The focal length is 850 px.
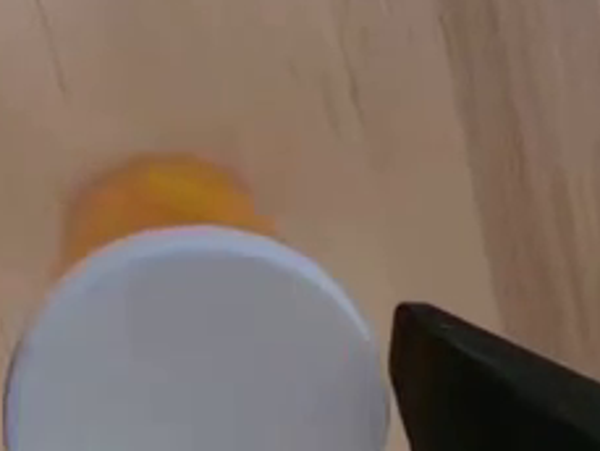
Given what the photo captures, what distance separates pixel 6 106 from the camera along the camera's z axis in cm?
14.6

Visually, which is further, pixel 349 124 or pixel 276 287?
pixel 349 124

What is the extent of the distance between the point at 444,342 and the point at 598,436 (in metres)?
0.024

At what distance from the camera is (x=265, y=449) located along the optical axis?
9.6 cm

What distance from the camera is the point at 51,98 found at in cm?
14.8

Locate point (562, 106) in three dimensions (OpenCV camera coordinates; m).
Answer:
(0.047, -0.022, 0.170)

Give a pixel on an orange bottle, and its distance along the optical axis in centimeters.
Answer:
(192, 399), 9.3 centimeters

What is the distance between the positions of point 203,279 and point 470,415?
3.1 cm

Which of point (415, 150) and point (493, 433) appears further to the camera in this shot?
point (415, 150)

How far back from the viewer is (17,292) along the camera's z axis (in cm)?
15.5

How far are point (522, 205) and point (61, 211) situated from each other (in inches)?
3.44

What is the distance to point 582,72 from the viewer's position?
0.169 m

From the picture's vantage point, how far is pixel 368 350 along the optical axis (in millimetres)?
96

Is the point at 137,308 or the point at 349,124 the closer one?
the point at 137,308

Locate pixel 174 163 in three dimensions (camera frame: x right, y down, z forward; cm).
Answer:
(-2.3, -1.1, 15.6)

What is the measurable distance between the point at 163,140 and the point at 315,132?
28 millimetres

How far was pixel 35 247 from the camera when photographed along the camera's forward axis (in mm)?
154

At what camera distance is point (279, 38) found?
0.506 feet
